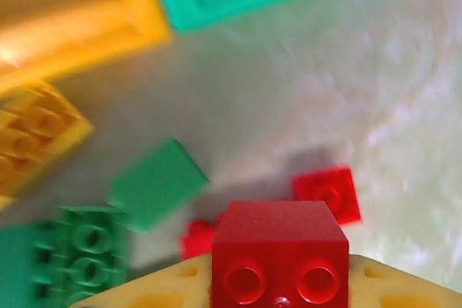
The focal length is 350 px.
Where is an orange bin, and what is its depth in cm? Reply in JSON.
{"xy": [75, 5], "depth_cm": 16.0}
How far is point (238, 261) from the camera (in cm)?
7.4
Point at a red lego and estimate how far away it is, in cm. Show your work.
Pixel: (280, 288)
Edges: (212, 278), (348, 278)
Size in pixels = 348 − 212 = 136 px
Actual size ≈ 3.0 cm
Distance = focal length × actual size / size in pixels = 350 × 3.0 / 136 = 7.7 cm
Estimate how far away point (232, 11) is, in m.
0.19
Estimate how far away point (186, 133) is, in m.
0.21
